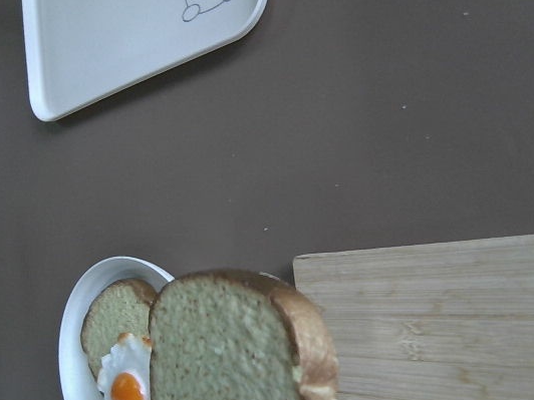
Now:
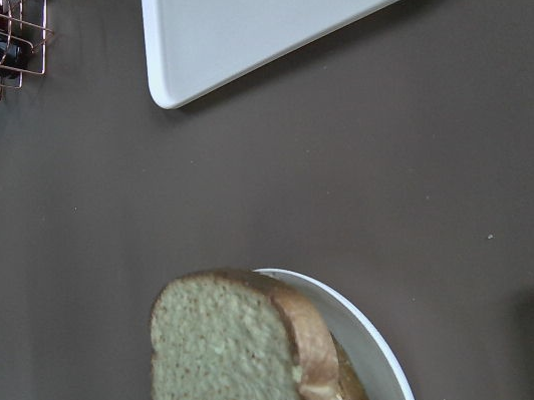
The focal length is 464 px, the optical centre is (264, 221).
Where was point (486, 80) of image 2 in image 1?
[264, 117]
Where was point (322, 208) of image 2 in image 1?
[163, 207]
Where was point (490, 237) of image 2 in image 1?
[265, 229]
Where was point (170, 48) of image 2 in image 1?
[49, 68]
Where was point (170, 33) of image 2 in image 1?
[49, 55]
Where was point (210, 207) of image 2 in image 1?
[81, 206]
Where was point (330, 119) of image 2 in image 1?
[168, 138]
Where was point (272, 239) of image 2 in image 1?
[128, 233]
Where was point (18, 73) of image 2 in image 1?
out of view
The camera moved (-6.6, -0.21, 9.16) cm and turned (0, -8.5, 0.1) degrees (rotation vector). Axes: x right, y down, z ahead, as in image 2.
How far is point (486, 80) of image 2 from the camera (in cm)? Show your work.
Match in image 1: (264, 117)
Lens distortion: small
With the camera's turn undone = (264, 117) rotated by (0, 8.5, -0.1) degrees = (333, 116)
Parallax in x = 333 - 486 = -153 px
Pixels from centre = 333 - 264 = 69 px
Depth = (focal length × move right - pixels from centre × move ahead) / parallax = (464 × (-6.6) - 69 × 9.16) / (-153) = (-3062.4 - 632.04) / (-153) = -3694.44 / (-153) = 24.1 cm
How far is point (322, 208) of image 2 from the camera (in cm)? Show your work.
Match in image 1: (163, 207)
Lens distortion: small
With the camera's turn undone = (163, 207) rotated by (0, 8.5, -0.1) degrees = (233, 207)
Parallax in x = 233 - 322 = -89 px
Pixels from centre = 233 - 264 = -31 px
Depth = (focal length × move right - pixels from centre × move ahead) / parallax = (464 × (-6.6) - (-31) × 9.16) / (-89) = (-3062.4 - (-283.96)) / (-89) = -2778.44 / (-89) = 31.2 cm
